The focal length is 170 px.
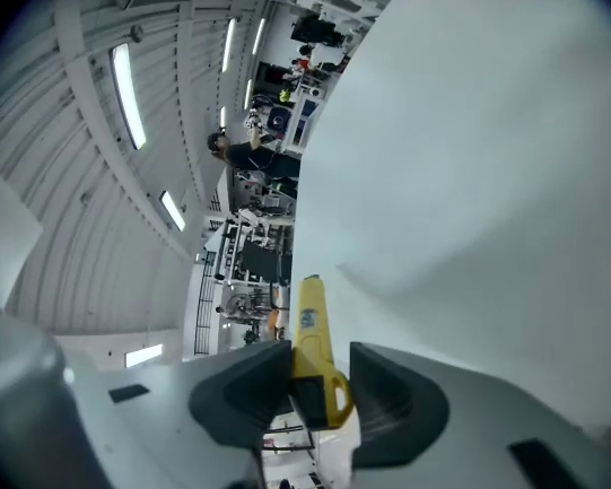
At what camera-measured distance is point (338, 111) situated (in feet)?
1.067

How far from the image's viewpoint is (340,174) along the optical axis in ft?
0.868

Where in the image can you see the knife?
(312,333)

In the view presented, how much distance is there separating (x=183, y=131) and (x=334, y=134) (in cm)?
423.7

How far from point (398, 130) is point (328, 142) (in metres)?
0.246

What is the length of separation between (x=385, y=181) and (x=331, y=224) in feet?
0.416

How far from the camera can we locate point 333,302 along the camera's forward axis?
0.232 m

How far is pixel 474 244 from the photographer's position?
7.3cm

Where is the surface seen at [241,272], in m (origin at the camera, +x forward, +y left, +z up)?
(4.381, 1.710, -0.729)

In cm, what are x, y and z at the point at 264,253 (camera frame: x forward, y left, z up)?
(161.2, 38.7, -8.4)

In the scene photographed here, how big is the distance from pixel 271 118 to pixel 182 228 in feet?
9.805

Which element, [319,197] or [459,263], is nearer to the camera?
[459,263]

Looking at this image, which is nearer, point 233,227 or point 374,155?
point 374,155

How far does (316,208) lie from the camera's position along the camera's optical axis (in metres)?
0.354

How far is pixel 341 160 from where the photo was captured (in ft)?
0.881

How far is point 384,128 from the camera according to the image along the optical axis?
0.163 metres

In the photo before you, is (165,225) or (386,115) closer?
(386,115)

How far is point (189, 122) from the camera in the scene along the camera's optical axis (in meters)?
2.919
